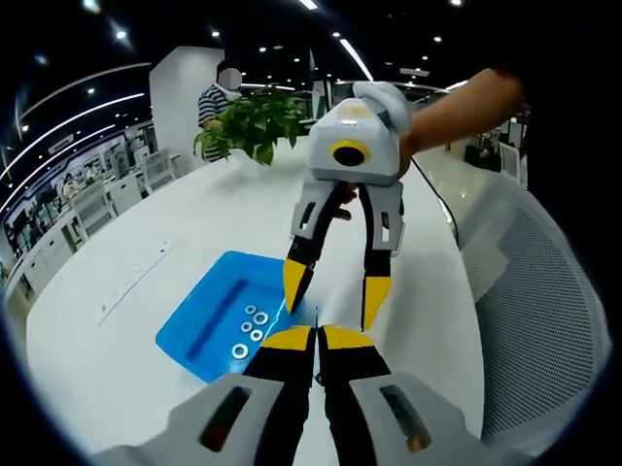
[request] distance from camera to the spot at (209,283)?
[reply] Approximately 23.6 centimetres.
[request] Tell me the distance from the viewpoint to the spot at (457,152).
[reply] I'd estimate 390.2 centimetres.
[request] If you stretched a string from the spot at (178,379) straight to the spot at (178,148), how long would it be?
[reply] My estimate is 329.7 centimetres.
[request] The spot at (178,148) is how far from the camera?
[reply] 240.0 centimetres.
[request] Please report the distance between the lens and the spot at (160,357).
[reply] Its depth is about 17.3 centimetres.
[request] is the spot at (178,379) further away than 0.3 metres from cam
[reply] no
